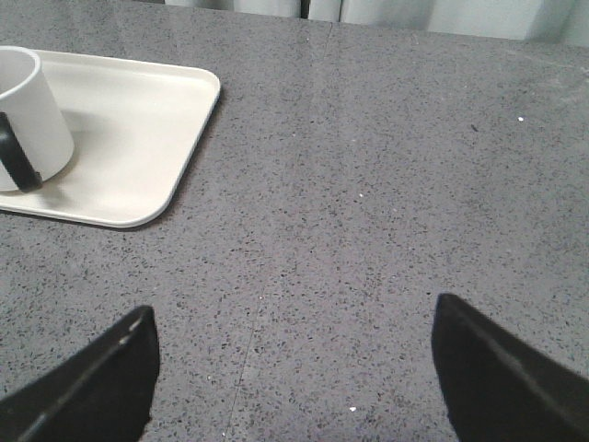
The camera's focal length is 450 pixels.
If the image were flipped top to bottom before planning, on which side, left or right, would the handle appear?
left
If the image were cropped to keep only x < width / 2, would the handle be cut out?
no
